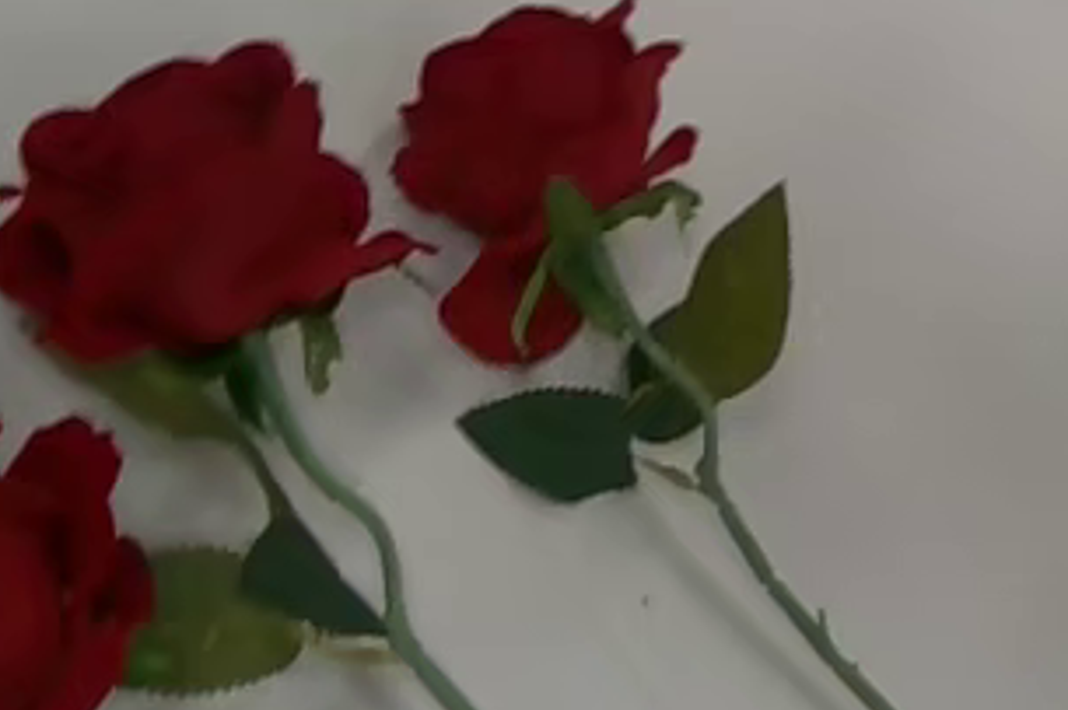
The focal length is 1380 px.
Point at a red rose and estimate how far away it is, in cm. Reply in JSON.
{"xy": [484, 131], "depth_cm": 37.0}
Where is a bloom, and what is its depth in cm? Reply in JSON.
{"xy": [187, 201], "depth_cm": 28.1}
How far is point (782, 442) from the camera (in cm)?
45.0
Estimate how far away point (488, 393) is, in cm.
38.9
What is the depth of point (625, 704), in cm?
37.6
